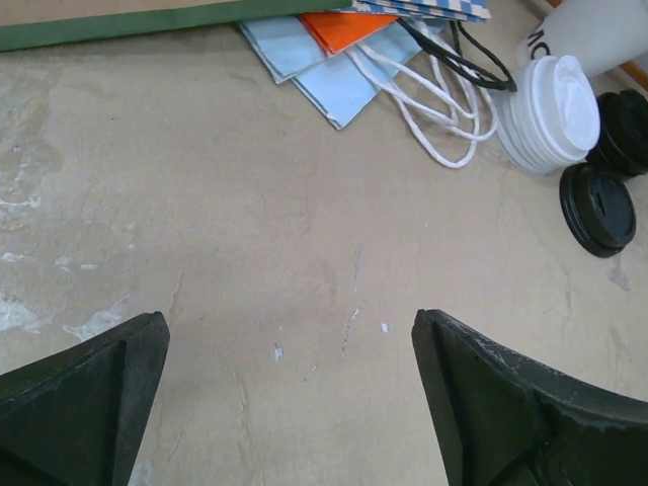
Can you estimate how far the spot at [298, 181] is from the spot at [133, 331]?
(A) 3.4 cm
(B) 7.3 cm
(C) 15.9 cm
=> C
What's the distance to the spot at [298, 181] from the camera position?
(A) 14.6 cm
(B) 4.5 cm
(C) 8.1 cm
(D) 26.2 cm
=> D
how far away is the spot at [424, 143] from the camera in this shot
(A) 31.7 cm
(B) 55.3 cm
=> A
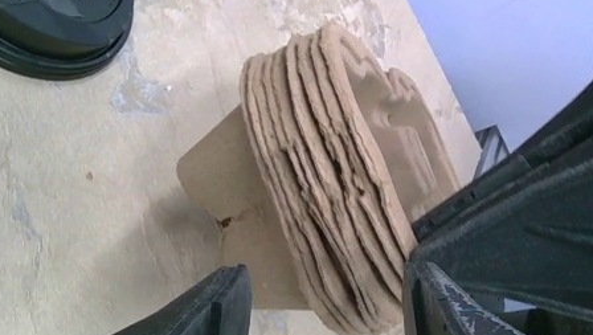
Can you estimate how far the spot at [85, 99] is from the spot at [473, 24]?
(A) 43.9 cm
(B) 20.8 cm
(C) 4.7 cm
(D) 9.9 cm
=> A
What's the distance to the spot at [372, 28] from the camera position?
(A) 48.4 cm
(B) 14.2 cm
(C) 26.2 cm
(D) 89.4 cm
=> A
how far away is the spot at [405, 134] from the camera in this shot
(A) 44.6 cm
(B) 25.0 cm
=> B
